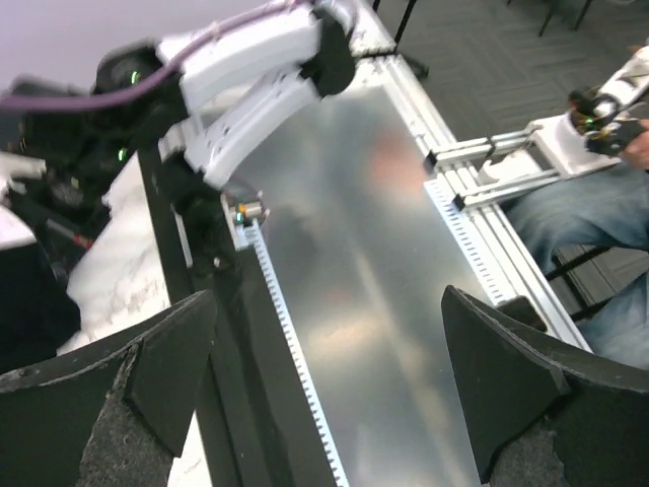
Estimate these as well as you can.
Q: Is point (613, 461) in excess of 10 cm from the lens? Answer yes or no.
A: No
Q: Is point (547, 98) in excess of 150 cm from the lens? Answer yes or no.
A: Yes
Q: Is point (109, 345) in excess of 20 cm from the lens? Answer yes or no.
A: No
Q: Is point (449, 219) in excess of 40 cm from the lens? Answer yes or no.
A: Yes
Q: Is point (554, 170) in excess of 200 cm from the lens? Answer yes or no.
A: No
